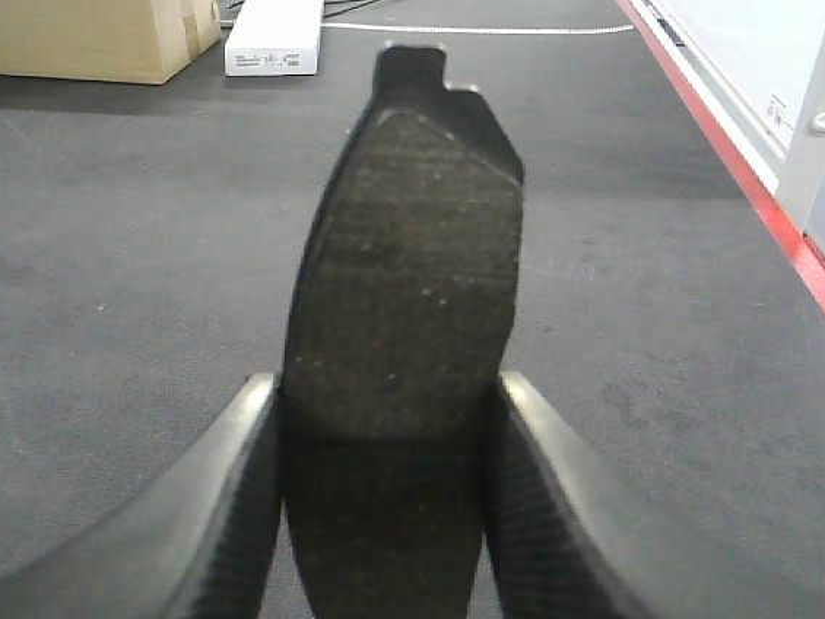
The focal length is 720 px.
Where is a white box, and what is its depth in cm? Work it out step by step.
Location: (272, 41)
Endpoints: (237, 20), (320, 20)
Apparent span = 320 - 237 = 83 px
Physical span ≈ 13.6 cm
Distance = focal length · physical span / apparent span = 720 · 13.6 / 83 = 118.0 cm
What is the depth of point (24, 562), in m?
0.41
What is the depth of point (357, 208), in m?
0.11
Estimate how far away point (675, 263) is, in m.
0.66
